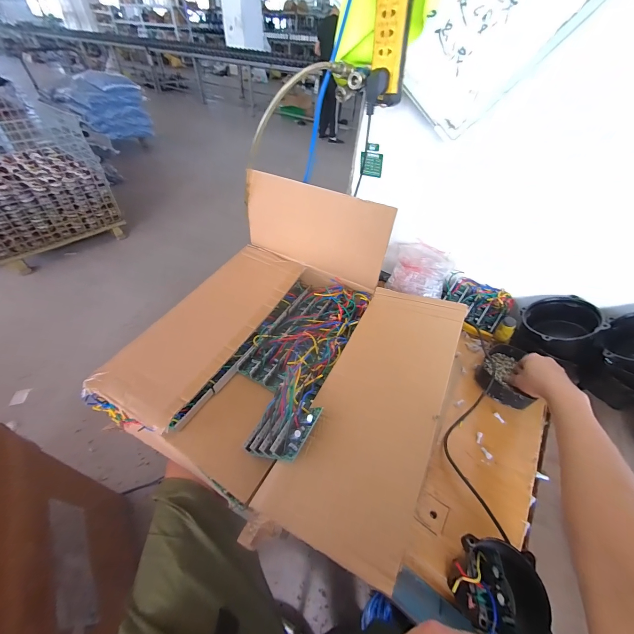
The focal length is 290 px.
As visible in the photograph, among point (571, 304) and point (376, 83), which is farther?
point (571, 304)

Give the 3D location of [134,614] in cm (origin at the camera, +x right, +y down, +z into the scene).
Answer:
(-27.9, 45.5, 44.0)

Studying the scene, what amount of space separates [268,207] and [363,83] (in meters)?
0.292

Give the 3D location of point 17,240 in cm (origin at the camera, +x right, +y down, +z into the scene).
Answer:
(-193.3, -49.7, 185.6)

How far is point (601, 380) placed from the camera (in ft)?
1.841

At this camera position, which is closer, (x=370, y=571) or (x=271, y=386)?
(x=370, y=571)

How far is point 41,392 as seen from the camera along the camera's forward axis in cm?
137.2

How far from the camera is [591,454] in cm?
34.8

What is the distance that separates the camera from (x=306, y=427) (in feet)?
1.267

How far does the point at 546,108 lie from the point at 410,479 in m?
0.719

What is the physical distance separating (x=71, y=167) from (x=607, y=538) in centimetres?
297.2

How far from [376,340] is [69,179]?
257.5cm

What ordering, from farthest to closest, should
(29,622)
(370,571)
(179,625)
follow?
(29,622)
(179,625)
(370,571)

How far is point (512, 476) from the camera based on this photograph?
0.503 metres

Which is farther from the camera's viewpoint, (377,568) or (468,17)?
(468,17)

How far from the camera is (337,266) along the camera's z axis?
0.656 m

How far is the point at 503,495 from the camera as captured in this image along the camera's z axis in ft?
1.580

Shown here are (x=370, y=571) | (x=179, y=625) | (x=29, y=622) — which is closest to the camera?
(x=370, y=571)

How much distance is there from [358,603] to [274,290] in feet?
3.330

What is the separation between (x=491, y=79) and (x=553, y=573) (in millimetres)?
753

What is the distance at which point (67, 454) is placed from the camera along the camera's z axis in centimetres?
115.5

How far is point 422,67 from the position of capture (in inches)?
19.65

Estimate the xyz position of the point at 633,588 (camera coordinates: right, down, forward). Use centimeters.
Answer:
(27.4, 23.5, 24.9)
